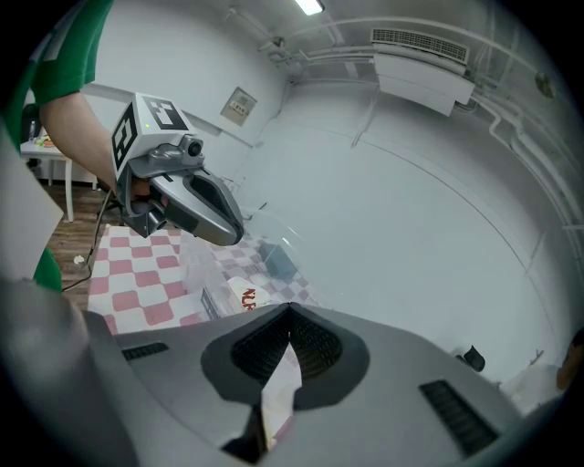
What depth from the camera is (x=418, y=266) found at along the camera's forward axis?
1.077m

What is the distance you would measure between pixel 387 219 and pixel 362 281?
0.726m

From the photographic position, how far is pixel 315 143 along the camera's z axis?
67.94 inches

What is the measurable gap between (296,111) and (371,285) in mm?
2875

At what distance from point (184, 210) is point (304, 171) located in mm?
1952

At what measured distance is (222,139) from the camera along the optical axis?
77.58 inches

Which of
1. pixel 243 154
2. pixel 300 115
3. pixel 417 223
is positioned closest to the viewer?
pixel 417 223

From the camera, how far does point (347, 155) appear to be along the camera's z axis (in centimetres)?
149.2

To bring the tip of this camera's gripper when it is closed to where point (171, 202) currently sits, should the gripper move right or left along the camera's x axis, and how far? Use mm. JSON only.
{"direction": "left", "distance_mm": 105}

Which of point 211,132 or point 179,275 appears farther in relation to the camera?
point 211,132

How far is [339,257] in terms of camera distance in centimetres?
155.3

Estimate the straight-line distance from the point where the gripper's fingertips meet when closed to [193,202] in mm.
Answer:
125

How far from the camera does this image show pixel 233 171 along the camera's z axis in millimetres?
2484

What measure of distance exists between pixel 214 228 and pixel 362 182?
1.673m

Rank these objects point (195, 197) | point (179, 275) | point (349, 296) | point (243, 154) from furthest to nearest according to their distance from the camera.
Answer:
point (243, 154) > point (349, 296) > point (179, 275) > point (195, 197)

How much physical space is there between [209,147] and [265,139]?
102.6cm

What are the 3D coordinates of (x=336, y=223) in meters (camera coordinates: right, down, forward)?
(0.532, -0.155, 1.581)

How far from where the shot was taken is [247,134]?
2.142m

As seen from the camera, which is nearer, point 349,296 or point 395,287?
point 395,287

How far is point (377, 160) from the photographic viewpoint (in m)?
1.300

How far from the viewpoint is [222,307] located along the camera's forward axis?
0.796ft

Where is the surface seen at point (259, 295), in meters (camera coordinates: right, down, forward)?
(-0.113, 0.210, 0.463)

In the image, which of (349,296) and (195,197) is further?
(349,296)

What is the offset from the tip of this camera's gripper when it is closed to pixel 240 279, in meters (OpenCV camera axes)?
(-0.184, 0.107, 0.381)

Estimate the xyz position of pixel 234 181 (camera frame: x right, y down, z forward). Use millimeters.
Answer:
(-1180, -1156, 2655)

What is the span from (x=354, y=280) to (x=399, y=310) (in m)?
0.608

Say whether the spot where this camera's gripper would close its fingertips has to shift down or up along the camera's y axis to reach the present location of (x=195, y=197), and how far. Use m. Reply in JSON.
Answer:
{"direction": "up", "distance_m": 0.094}
